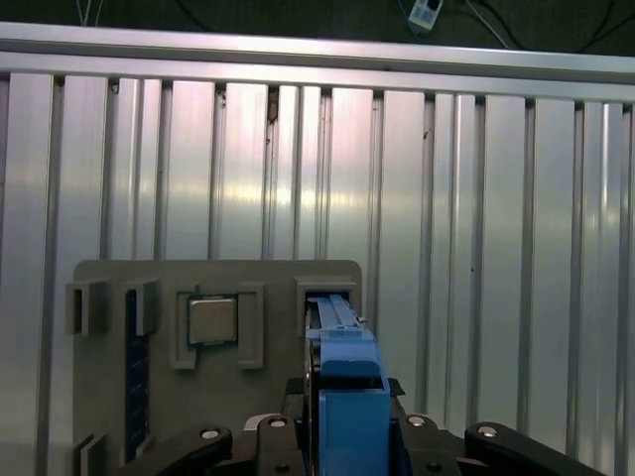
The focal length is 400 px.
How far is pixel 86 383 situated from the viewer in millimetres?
279

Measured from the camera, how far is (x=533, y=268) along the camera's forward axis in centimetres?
30.5

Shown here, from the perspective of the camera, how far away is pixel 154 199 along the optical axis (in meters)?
0.294

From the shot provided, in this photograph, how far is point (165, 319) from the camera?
27.7 cm

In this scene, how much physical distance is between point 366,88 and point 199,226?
0.165 m

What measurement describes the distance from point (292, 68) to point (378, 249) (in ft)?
0.499

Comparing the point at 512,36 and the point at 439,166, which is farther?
the point at 512,36

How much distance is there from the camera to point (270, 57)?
11.78 inches

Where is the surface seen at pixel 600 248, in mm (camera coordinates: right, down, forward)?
(225, 5, 307)

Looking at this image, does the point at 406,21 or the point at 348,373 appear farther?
the point at 406,21

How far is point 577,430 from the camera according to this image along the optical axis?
0.302 m

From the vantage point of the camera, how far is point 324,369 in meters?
0.123

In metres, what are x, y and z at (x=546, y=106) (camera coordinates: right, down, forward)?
(0.181, -0.107, 0.306)

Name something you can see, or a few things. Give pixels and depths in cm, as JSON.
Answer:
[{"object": "slats", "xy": [446, 198], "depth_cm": 30.4}]

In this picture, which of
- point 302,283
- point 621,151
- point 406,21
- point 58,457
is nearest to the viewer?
point 302,283

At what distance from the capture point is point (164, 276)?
0.925 feet

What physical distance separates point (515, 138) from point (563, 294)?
0.127m

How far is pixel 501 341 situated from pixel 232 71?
11.47 inches
